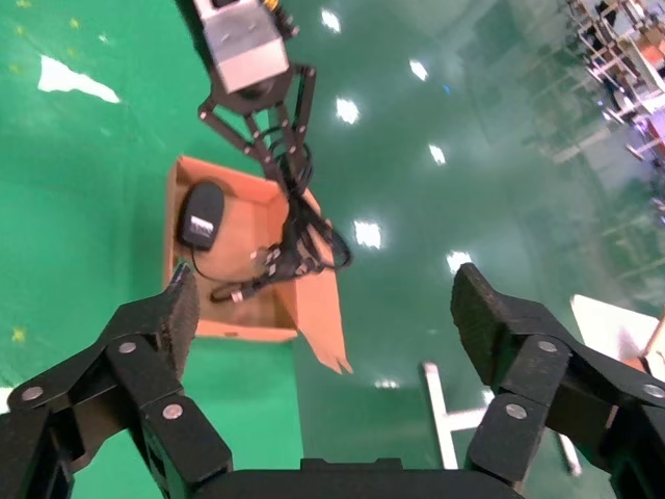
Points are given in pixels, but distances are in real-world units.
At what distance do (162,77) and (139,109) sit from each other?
9.6cm

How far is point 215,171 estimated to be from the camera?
671mm

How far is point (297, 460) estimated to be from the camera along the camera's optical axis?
62.8 centimetres

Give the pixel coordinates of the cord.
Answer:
(303,244)

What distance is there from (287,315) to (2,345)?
367 mm

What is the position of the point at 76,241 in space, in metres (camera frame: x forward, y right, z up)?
(0.543, -0.322, 0.010)

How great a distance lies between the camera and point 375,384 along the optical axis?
31.90 inches

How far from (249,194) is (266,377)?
293 millimetres

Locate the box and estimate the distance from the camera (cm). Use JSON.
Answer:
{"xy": [250, 323], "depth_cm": 66.0}

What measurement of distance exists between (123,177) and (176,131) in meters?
0.143

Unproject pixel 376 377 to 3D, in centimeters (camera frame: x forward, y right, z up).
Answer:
(82.1, 7.7, -23.1)

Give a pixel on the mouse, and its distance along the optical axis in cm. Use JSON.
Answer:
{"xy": [202, 216], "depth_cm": 63.4}

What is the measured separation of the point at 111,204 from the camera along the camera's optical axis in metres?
0.596

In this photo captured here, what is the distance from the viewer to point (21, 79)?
576 mm

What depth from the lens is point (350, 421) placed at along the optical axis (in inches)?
28.76

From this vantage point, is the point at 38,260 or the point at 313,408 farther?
the point at 313,408

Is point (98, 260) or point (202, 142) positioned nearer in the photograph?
point (98, 260)

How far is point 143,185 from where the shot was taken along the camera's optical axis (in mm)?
645

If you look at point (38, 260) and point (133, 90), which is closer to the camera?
point (38, 260)

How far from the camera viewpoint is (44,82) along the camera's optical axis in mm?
598
